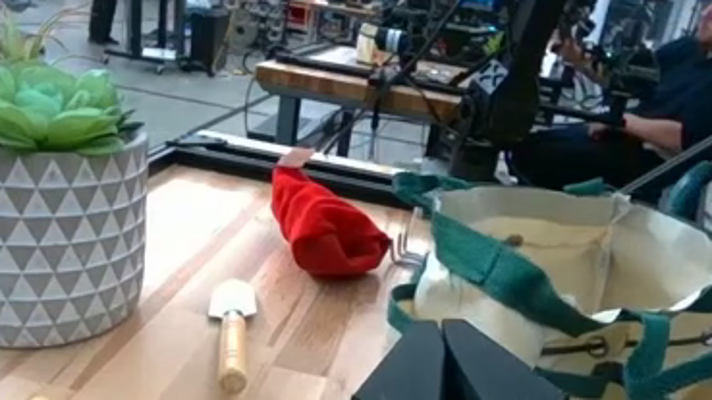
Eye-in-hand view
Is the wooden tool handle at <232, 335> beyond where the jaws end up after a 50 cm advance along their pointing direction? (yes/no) No.
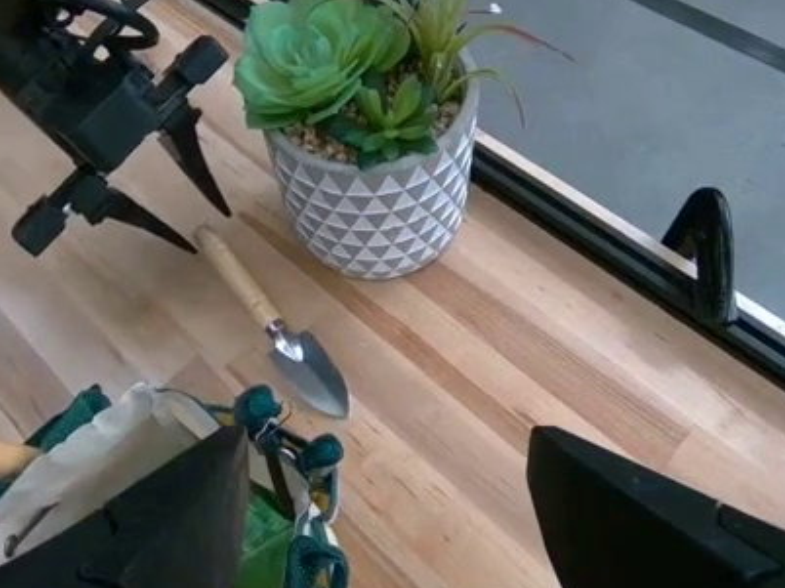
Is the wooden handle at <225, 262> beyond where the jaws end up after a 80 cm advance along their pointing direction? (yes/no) No.
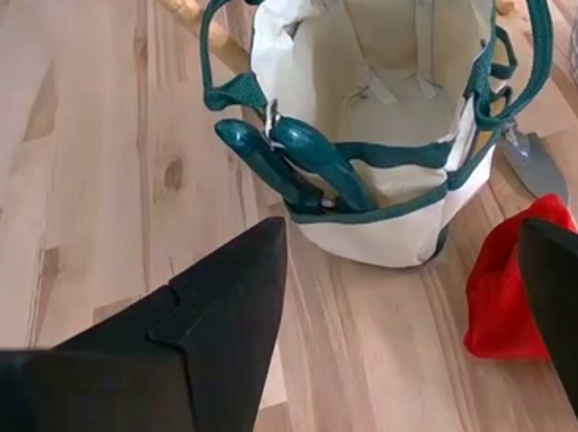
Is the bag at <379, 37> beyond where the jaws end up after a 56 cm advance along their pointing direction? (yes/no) No.
